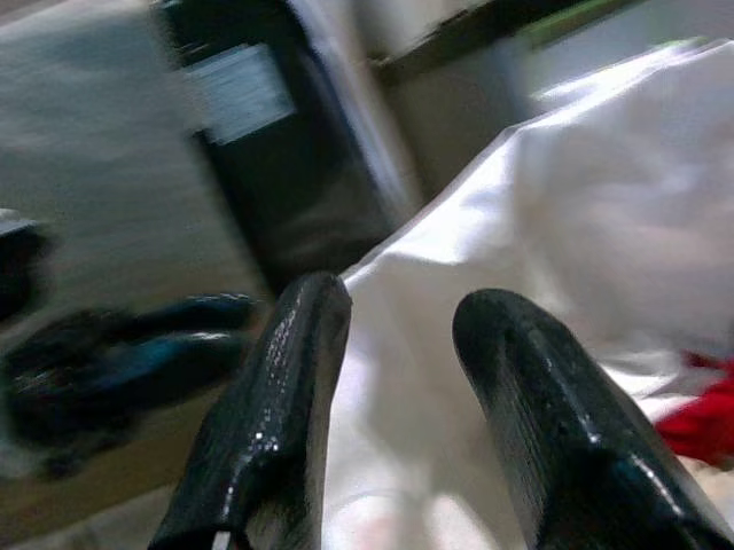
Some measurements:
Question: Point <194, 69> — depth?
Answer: 0.330 metres

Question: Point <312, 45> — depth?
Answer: 0.369 metres

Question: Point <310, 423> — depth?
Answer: 0.060 metres

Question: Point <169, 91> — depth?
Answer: 0.325 metres

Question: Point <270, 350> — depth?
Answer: 0.068 metres

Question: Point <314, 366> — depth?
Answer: 0.069 metres

